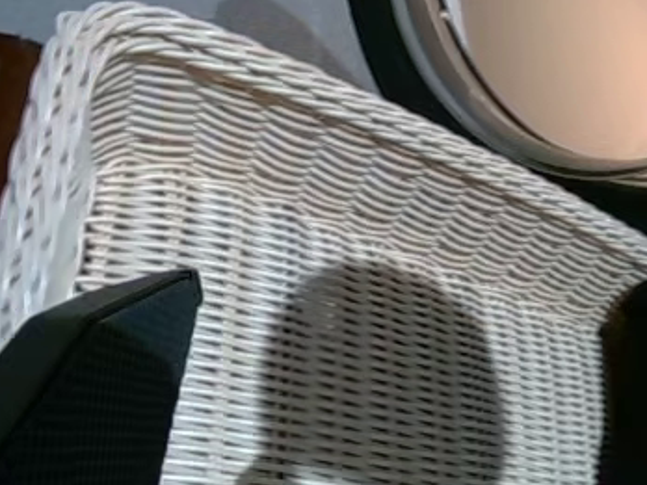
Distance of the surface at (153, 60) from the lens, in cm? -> About 25.1 cm.
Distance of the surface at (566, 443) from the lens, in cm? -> About 35.6 cm.
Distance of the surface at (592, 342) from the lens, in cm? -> About 39.7 cm.
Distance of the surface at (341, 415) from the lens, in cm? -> About 29.3 cm.
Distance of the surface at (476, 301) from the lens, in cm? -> About 35.4 cm.
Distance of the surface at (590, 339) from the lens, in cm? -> About 39.7 cm.
